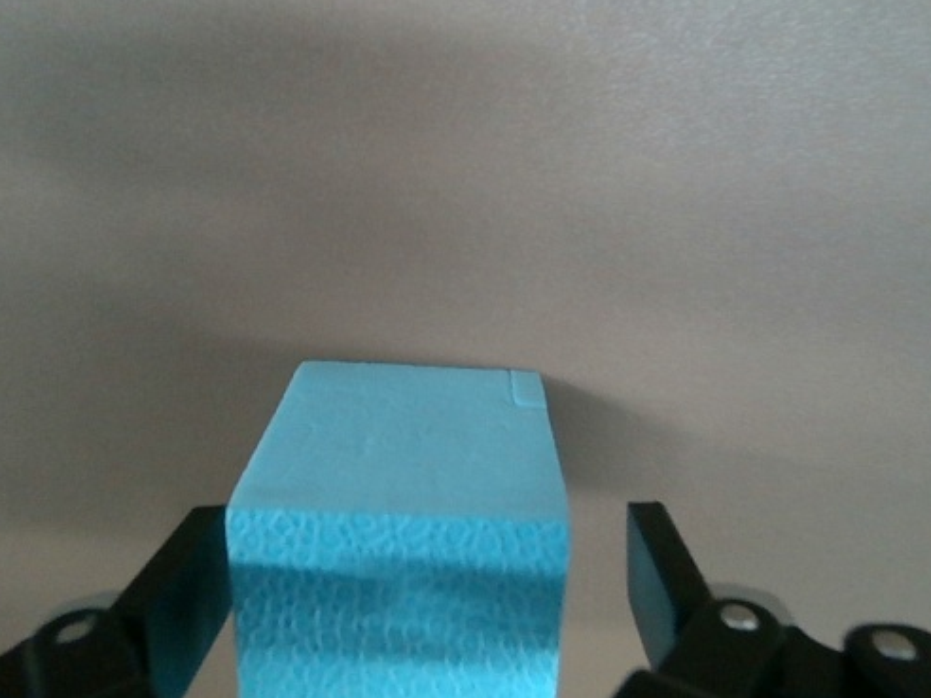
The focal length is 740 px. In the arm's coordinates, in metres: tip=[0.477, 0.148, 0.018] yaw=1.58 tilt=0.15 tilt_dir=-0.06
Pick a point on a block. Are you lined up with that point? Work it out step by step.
Block: pixel (400, 524)
Going straight down, the gripper lands at: (431, 519)
Gap right in the picture ~ -0.002 m
Gap up in the picture ~ 0.025 m
Picture right, in the arm's axes = (cos(yaw), sin(yaw)) = (cos(1.58), sin(1.58)) = (-0.009, 1.000)
Picture up, in the arm's axes = (-sin(yaw), cos(yaw)) = (-1.000, -0.009)
Move = gap right * picture right + gap up * picture up = -0.002 * (-0.009, 1.000) + 0.025 * (-1.000, -0.009) = (-0.025, -0.002) m
New position = tip + move = (0.477, 0.148) + (-0.025, -0.002) = (0.452, 0.146) m
Distance to move = sqrt((-0.025)**2 + (-0.002)**2) = 0.025 m
Lined up (within 0.02 m)? 0.025 >= 0.02, so no
